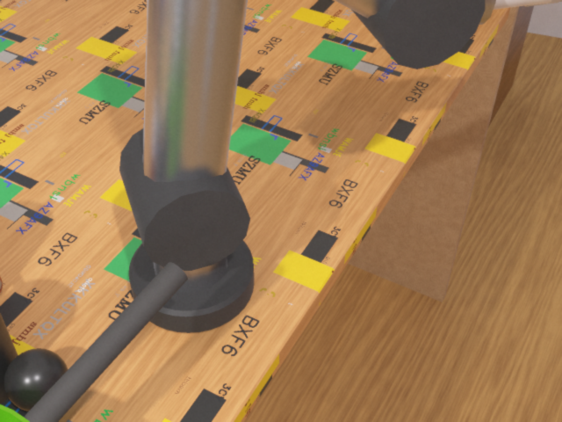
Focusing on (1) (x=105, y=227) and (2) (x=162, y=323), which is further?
(1) (x=105, y=227)

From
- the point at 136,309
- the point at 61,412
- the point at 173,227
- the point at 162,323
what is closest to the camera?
the point at 61,412

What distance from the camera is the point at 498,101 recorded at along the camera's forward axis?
2.24m

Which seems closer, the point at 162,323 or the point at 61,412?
the point at 61,412

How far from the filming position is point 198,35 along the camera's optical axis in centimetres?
55.2

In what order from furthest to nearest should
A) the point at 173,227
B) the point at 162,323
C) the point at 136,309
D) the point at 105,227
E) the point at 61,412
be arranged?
1. the point at 105,227
2. the point at 162,323
3. the point at 173,227
4. the point at 136,309
5. the point at 61,412

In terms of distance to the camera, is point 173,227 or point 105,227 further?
point 105,227

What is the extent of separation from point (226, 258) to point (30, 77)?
1.633 feet

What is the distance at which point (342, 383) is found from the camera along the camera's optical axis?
1616 millimetres

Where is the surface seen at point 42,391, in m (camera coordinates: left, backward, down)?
(0.211, -0.658, 0.160)

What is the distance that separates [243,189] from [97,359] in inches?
14.41

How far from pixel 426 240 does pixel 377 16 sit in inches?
42.71

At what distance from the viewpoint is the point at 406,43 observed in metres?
0.65

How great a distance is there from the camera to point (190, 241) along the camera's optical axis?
67.2 cm

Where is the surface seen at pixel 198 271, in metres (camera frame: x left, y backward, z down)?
(0.080, -0.729, 0.059)

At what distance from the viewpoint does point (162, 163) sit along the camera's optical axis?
2.093 feet

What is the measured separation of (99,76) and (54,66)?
0.246ft

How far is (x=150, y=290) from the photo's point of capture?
24.22 inches

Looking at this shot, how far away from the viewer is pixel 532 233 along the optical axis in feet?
6.36

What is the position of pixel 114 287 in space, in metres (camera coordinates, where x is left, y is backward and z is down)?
(0.178, -0.797, 0.081)

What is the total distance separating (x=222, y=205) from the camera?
65.6cm

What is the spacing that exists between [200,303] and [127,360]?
0.295 feet

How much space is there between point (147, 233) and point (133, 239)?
0.679 ft
